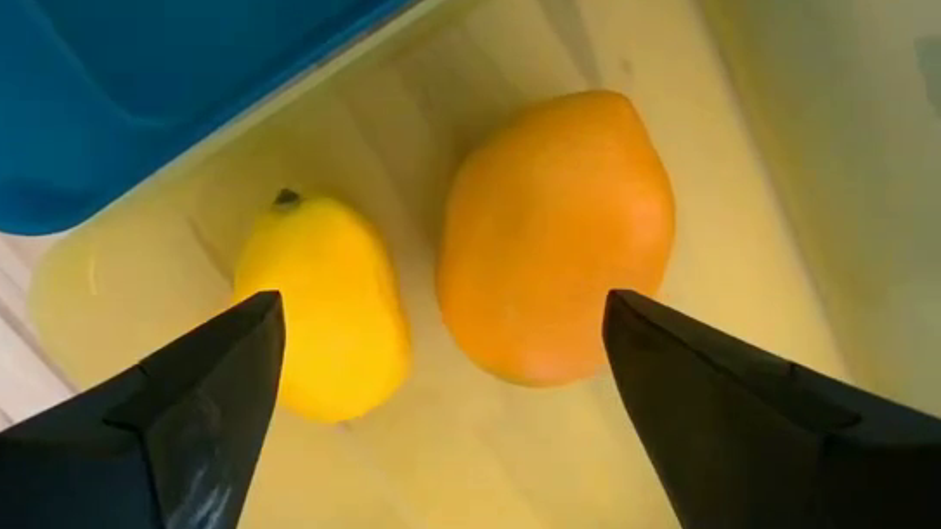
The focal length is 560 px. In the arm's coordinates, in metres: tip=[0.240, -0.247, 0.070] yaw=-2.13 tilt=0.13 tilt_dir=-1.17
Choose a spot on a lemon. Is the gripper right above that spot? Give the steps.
Lemon: at (323, 306)
Where the gripper would land: (431, 274)
Error right in the picture ~ -0.027 m
Error up in the picture ~ -0.010 m
Picture right, in the arm's axes = (cos(yaw), sin(yaw)) = (cos(-2.13), sin(-2.13)) = (-0.531, -0.848)
Picture up, in the arm's axes = (-sin(yaw), cos(yaw)) = (0.848, -0.531)
Move = error right * picture right + error up * picture up = -0.027 * (-0.531, -0.848) + (-0.010) * (0.848, -0.531) = (0.006, 0.028) m
New position = tip + move = (0.240, -0.247) + (0.006, 0.028) = (0.246, -0.219) m
Distance to move = sqrt(0.006**2 + 0.028**2) = 0.029 m
Lined up (within 0.02 m)? 0.029 >= 0.02, so no
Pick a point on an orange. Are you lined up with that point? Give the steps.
Orange: at (557, 236)
Where the gripper would land: (431, 274)
Error right in the picture ~ 0.025 m
Error up in the picture ~ 0.012 m
Picture right, in the arm's axes = (cos(yaw), sin(yaw)) = (cos(-2.13), sin(-2.13)) = (-0.531, -0.848)
Picture up, in the arm's axes = (-sin(yaw), cos(yaw)) = (0.848, -0.531)
Move = error right * picture right + error up * picture up = 0.025 * (-0.531, -0.848) + 0.012 * (0.848, -0.531) = (-0.003, -0.028) m
New position = tip + move = (0.240, -0.247) + (-0.003, -0.028) = (0.237, -0.275) m
Distance to move = sqrt((-0.003)**2 + (-0.028)**2) = 0.028 m
Lined up (within 0.02 m)? 0.028 >= 0.02, so no
